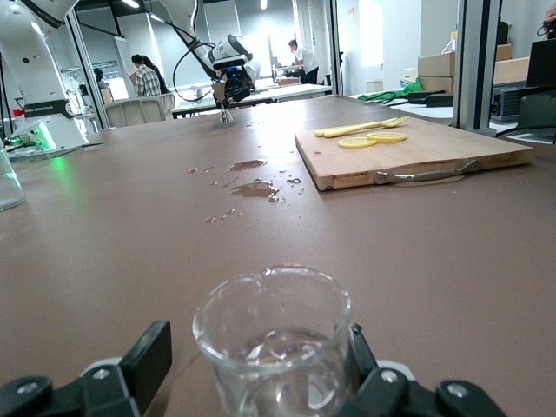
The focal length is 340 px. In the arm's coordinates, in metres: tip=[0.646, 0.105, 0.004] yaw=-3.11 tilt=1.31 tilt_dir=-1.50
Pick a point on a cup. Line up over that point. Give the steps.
Cup: pixel (271, 327)
Spot straight below the gripper: (258, 334)
Gap right in the image ≈ 0.006 m
Gap up in the image ≈ 0.004 m
Image right, in the arm's axes = (cos(yaw), sin(yaw)) = (cos(-3.11), sin(-3.11)) = (-1.000, -0.032)
Image up, in the arm's axes = (-sin(yaw), cos(yaw)) = (0.032, -1.000)
Move = gap right × image right + gap up × image up = 0.006 × (-1.000, -0.032) + 0.004 × (0.032, -1.000) = (-0.006, -0.004) m
New position = tip + move = (0.646, 0.105) + (-0.006, -0.004) = (0.640, 0.101) m
Length of the move = √((-0.006)² + (-0.004)²) = 0.007 m
Lined up to begin with (within 0.02 m)? 0.007 < 0.02, so yes
